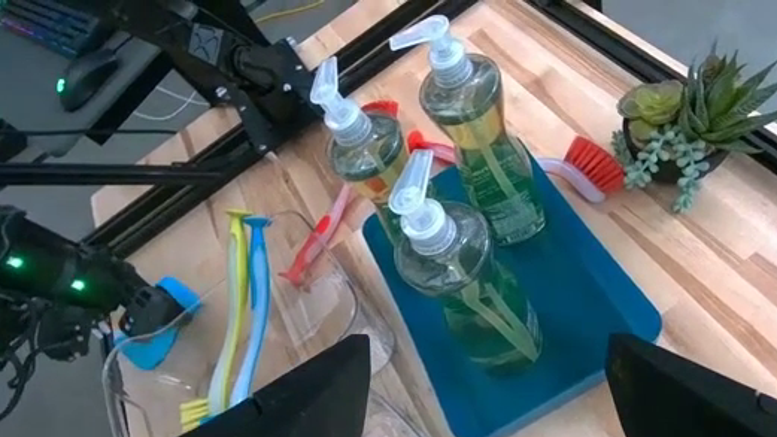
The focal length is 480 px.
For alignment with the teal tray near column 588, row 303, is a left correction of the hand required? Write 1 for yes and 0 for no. 0
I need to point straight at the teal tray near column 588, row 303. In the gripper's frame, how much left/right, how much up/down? right: 11.8 cm, then down: 13.4 cm
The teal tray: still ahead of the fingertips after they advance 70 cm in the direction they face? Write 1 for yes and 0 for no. 0
